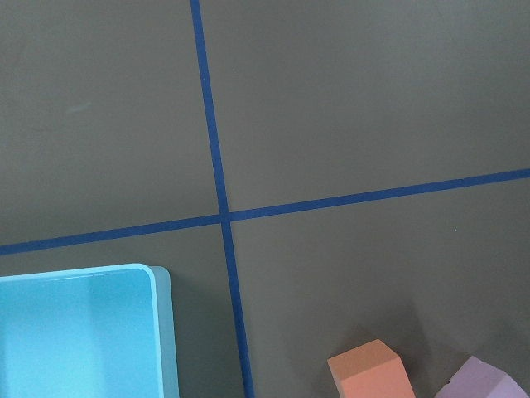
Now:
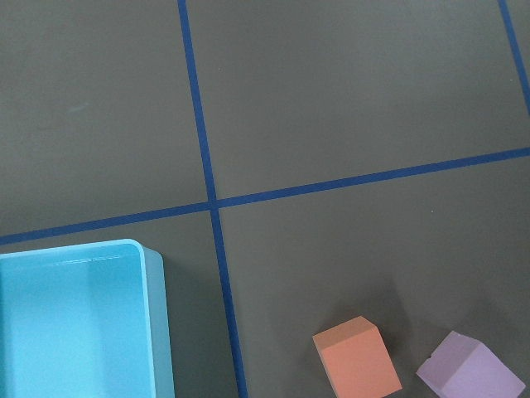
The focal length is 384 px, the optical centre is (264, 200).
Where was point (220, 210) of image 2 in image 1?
[232, 223]
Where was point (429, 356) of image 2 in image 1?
[447, 382]
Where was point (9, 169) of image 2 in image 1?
[2, 173]
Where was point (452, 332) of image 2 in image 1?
[472, 357]
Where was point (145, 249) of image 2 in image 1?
[155, 273]
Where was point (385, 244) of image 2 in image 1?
[406, 263]
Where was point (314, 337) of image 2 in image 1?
[329, 361]
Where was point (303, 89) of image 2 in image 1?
[324, 95]
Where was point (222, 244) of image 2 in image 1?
[233, 260]
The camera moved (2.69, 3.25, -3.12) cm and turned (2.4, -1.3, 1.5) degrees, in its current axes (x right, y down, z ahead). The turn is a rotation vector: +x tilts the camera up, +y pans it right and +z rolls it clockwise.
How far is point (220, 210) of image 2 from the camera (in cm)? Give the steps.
In image 1: (232, 223)
Lens distortion: small
Without the rotation = (232, 223) rotated by (-2.4, 1.3, -1.5) degrees = (241, 240)
Parallax in y = 240 − 210 = 30 px
Pixels from centre = 240 − 200 = 40 px
Depth = (focal length × move down − pixels from centre × move ahead) / parallax = (384 × 3.25 − 40 × (-3.12)) / 30 = (1248 − (-124.8)) / 30 = 1372.8 / 30 = 45.8 cm
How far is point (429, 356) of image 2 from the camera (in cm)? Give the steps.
In image 1: (447, 382)
Lens distortion: small
Without the rotation = (447, 382) rotated by (-2.4, 1.3, -1.5) degrees = (467, 399)
Parallax in y = 399 − 356 = 43 px
Pixels from centre = 399 − 200 = 199 px
Depth = (focal length × move down − pixels from centre × move ahead) / parallax = (384 × 3.25 − 199 × (-3.12)) / 43 = (1248 − (-620.88)) / 43 = 1868.88 / 43 = 43.5 cm
